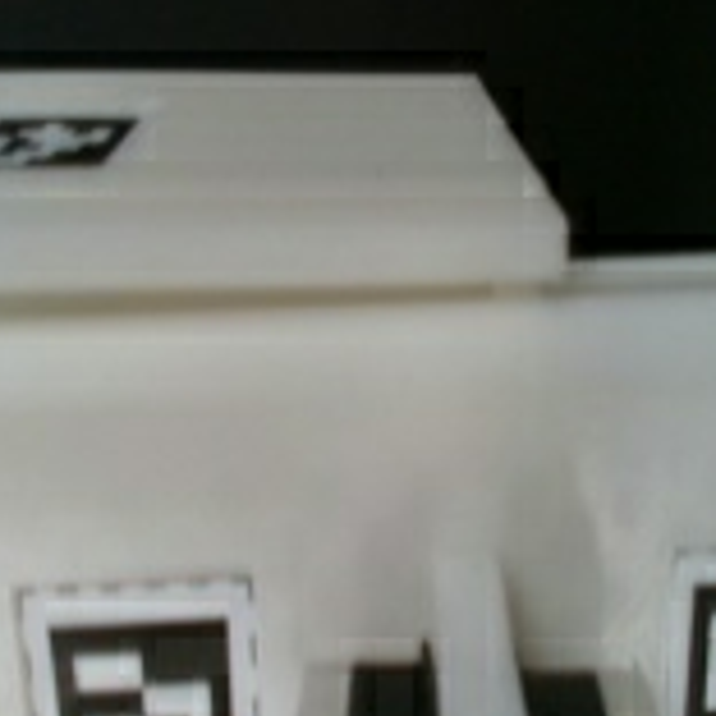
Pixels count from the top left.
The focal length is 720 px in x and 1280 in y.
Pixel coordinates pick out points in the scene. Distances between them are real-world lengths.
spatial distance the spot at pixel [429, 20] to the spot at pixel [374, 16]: 10 mm.
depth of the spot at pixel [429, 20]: 125 mm.
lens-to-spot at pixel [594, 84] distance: 127 mm.
